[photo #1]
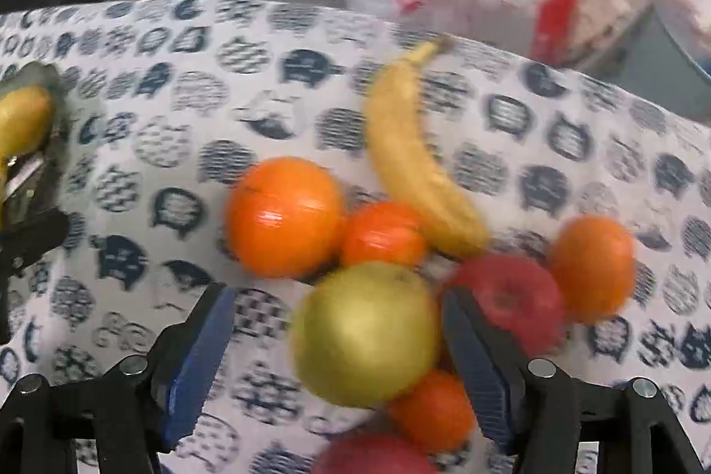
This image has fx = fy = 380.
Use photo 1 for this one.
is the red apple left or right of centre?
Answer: right
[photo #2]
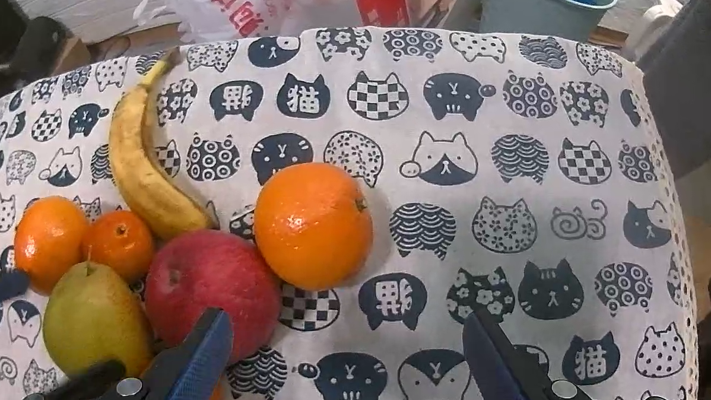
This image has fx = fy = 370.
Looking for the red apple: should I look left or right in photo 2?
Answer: left
